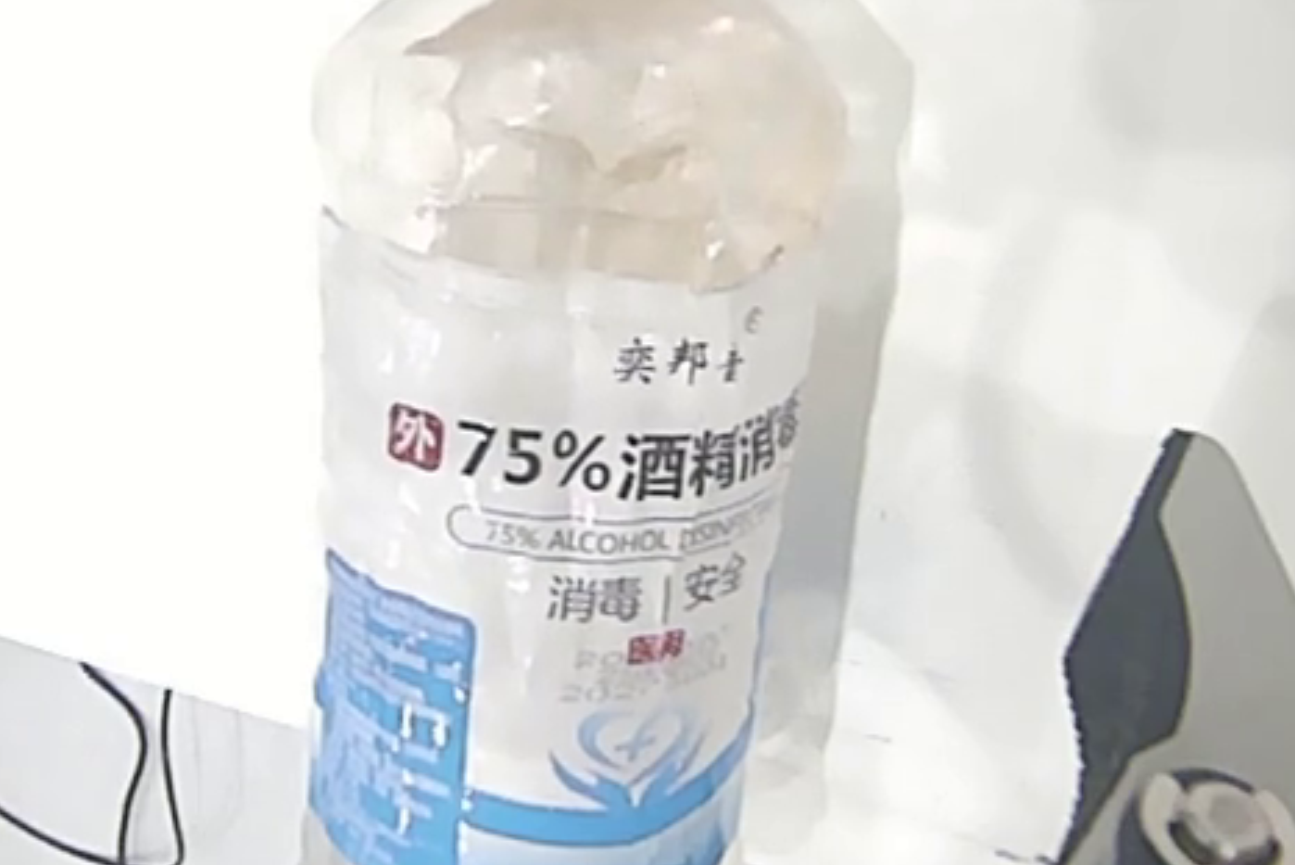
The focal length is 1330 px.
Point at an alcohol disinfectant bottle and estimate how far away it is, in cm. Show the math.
Location: (576, 346)
Edge pixels: (320, 339), (809, 345)
Span in pixels = √((809 − 320)² + (345 − 339)²) = 489 px
True span ≈ 5.9 cm
Depth = focal length × true span ÷ span in pixels = 1330 × 5.9 ÷ 489 = 16.0 cm
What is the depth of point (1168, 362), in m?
0.17
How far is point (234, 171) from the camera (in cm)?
22.9
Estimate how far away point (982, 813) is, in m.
0.21
